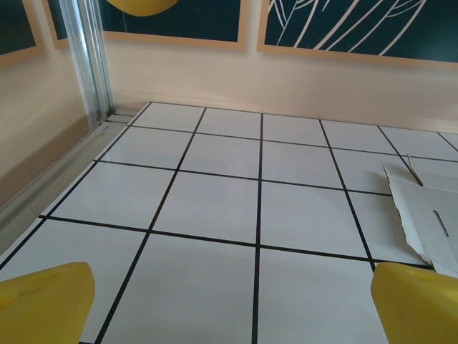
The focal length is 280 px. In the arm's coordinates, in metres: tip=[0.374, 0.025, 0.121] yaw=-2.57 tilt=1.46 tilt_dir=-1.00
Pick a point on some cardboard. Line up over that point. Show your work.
Cardboard: pixel (426, 207)
Going straight down, the gripper lands: below the picture
Offset right in the picture ≈ 0.226 m
Offset up in the picture ≈ 0.184 m
Picture right, in the arm's axes = (cos(yaw), sin(yaw)) = (cos(-2.57), sin(-2.57)) = (-0.841, -0.541)
Picture up, in the arm's axes = (-sin(yaw), cos(yaw)) = (0.541, -0.841)
Move = offset right × picture right + offset up × picture up = 0.226 × (-0.841, -0.541) + 0.184 × (0.541, -0.841) = (-0.091, -0.277) m
Target = tip + move = (0.374, 0.025) + (-0.091, -0.277) = (0.283, -0.252) m
Distance to move = √((-0.091)² + (-0.277)²) = 0.292 m
Lined up to begin with (within 0.02 m)? 0.292 ≥ 0.02, so no
